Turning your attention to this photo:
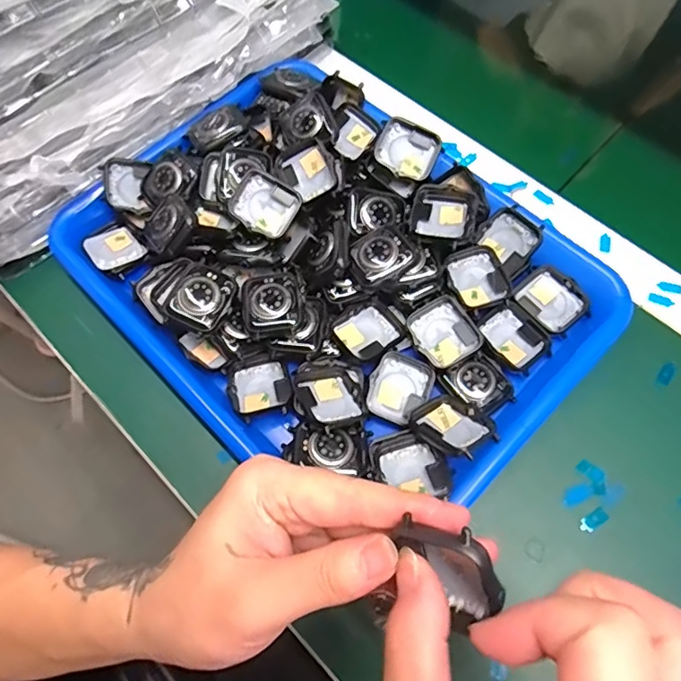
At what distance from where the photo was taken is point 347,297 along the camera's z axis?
0.339 metres

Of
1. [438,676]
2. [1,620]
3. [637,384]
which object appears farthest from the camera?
[637,384]

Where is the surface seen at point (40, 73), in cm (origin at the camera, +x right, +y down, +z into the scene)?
(-18.9, -16.8, 32.7)

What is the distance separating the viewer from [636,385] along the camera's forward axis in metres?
0.332

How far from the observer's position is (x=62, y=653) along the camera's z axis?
23.8 centimetres

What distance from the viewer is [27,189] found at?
1.132 ft

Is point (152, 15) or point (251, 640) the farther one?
point (152, 15)

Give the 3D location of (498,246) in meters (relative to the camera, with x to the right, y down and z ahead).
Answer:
(0.108, -0.064, 0.355)

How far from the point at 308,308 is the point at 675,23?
4.105ft

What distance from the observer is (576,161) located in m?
1.236

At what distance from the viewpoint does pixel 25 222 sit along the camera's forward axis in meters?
0.362

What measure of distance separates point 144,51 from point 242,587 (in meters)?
0.344

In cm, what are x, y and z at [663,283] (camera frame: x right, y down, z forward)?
(22.2, -3.9, 35.7)

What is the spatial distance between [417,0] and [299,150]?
0.901m

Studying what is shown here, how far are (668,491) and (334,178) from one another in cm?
28.4

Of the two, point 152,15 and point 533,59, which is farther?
point 533,59

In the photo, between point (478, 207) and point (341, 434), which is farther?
point (478, 207)

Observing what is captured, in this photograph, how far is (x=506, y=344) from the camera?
33.8 centimetres

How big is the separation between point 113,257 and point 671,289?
1.264 ft

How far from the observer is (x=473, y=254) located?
1.154 feet

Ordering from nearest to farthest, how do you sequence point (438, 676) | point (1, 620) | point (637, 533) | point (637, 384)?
1. point (438, 676)
2. point (1, 620)
3. point (637, 533)
4. point (637, 384)

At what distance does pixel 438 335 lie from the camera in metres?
0.336

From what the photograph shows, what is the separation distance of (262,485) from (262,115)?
296mm
